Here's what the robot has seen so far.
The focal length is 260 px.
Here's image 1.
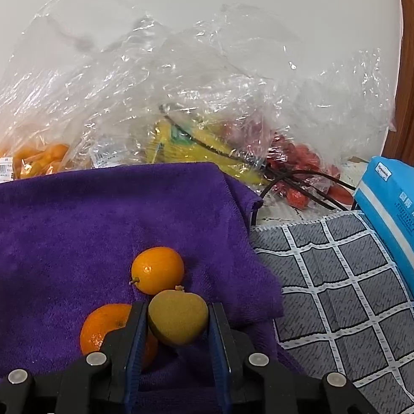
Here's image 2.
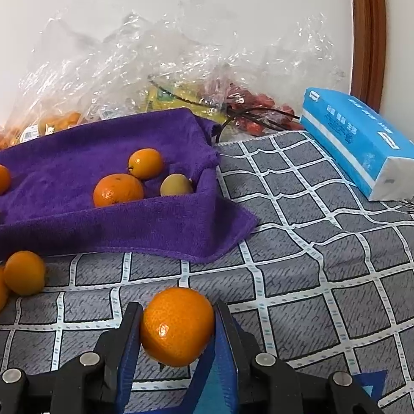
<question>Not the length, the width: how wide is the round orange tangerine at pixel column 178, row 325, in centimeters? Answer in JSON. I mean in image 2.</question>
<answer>{"answer_cm": 3.1}</answer>
